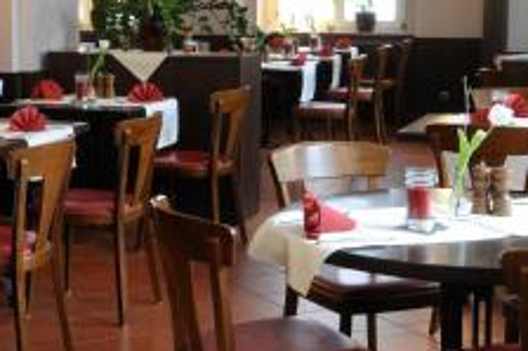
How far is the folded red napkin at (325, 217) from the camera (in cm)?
268.8
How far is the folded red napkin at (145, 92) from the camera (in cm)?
550.0
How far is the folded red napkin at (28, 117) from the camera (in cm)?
435.5
